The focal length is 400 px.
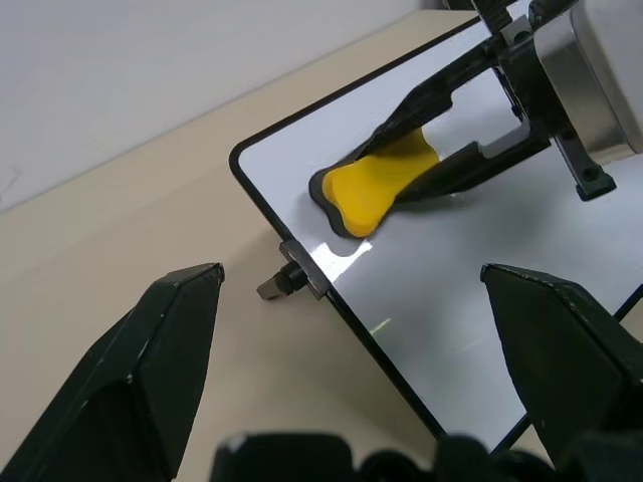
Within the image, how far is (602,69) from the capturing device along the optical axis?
10.6 centimetres

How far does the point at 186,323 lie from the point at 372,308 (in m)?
0.12

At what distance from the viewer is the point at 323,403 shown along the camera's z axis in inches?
8.69

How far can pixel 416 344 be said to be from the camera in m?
0.19

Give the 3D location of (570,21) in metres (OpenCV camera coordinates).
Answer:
(0.069, -0.061, 0.108)

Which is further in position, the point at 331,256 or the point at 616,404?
the point at 331,256

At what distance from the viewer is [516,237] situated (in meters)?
0.21

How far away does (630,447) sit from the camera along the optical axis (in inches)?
1.98

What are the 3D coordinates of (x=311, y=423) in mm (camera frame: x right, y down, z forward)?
(-5, 98, 214)

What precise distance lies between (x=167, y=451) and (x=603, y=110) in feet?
0.46

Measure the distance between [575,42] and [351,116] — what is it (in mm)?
125

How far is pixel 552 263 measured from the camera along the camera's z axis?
210 mm

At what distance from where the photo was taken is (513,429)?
177 mm

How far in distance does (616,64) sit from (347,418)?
189 mm

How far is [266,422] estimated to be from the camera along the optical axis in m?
0.22

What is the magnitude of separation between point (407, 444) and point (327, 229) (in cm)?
11.4

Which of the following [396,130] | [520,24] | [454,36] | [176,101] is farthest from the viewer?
[176,101]

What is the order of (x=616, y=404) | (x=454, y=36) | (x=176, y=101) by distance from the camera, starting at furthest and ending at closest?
(x=176, y=101) > (x=454, y=36) > (x=616, y=404)

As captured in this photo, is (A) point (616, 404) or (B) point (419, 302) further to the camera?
(B) point (419, 302)

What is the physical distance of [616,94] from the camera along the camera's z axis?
0.352ft

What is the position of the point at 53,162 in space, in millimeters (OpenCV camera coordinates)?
(-325, -99, 476)

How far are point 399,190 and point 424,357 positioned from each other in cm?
8.1

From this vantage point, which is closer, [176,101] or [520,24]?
[520,24]
